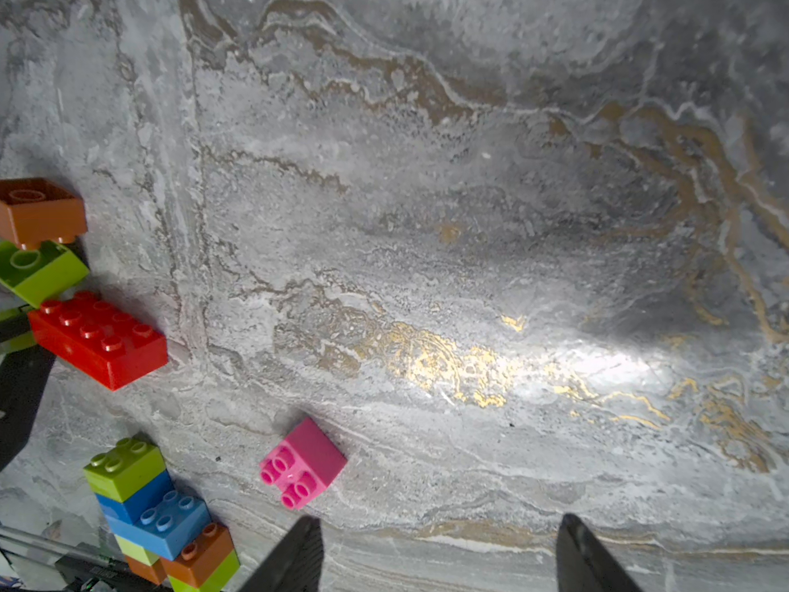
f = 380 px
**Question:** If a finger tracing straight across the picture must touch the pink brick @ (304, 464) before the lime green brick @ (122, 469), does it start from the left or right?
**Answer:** Right

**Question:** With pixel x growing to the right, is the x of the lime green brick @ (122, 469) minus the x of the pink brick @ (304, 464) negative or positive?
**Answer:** Negative

